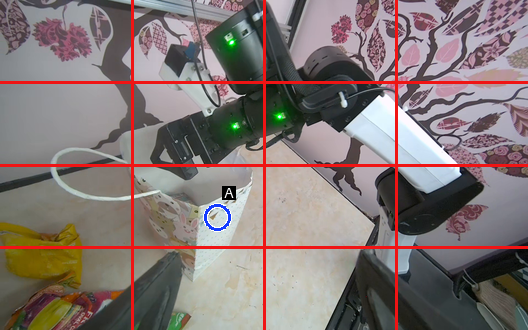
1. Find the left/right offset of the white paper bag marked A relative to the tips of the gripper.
left: 84 mm
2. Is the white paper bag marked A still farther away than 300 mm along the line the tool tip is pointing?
no
